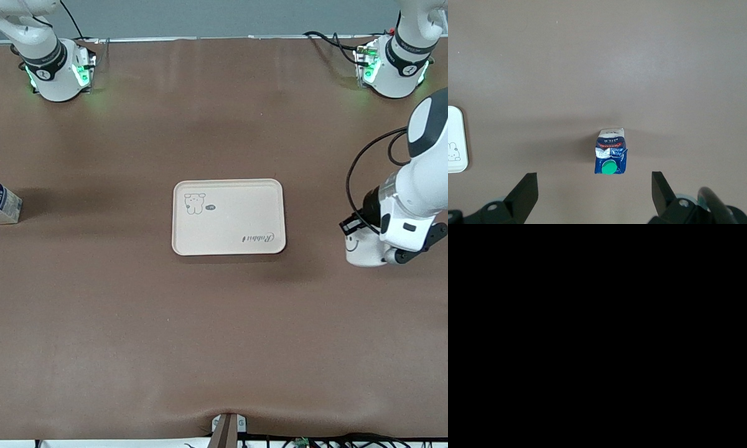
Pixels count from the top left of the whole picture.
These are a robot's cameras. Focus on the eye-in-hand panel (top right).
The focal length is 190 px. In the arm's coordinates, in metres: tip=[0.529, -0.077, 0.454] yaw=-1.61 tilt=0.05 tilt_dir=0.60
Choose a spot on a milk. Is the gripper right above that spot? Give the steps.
Milk: at (610, 158)
Where the gripper would land: (607, 112)
Error right in the image ≈ 0.010 m
Error up in the image ≈ -0.078 m
Image right, in the arm's axes = (cos(yaw), sin(yaw)) = (cos(-1.61), sin(-1.61)) = (-0.039, -0.999)
Image up, in the arm's axes = (-sin(yaw), cos(yaw)) = (0.999, -0.039)
Move = error right · image right + error up · image up = 0.010 · (-0.039, -0.999) + (-0.078) · (0.999, -0.039) = (-0.078, -0.007) m
Goal = tip + move = (0.529, -0.077) + (-0.078, -0.007) = (0.451, -0.084) m
Length of the move = √((-0.078)² + (-0.007)²) = 0.078 m
Lined up (within 0.02 m)? 0.078 ≥ 0.02, so no
